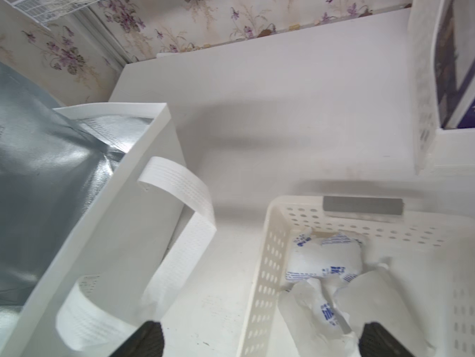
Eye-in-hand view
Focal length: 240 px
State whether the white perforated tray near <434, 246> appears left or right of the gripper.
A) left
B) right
B) right

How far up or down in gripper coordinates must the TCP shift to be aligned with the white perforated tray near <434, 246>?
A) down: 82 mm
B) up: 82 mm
A) down: 82 mm

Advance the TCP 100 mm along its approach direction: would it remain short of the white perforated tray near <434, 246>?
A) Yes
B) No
A) Yes

